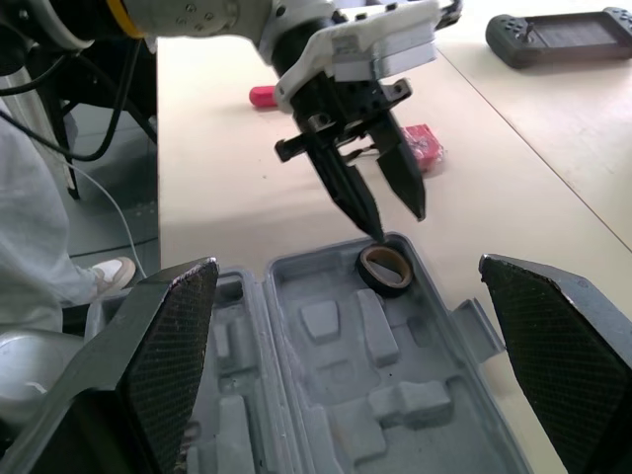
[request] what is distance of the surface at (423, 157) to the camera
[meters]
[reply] ~0.380 m
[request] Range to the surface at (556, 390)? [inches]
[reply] ~2.8 in
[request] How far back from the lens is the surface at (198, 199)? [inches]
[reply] ~14.8 in
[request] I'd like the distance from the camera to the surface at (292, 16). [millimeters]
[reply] ~241 mm
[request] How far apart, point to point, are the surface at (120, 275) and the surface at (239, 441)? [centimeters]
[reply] ~98.7 cm
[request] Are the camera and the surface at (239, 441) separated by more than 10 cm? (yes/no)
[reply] yes
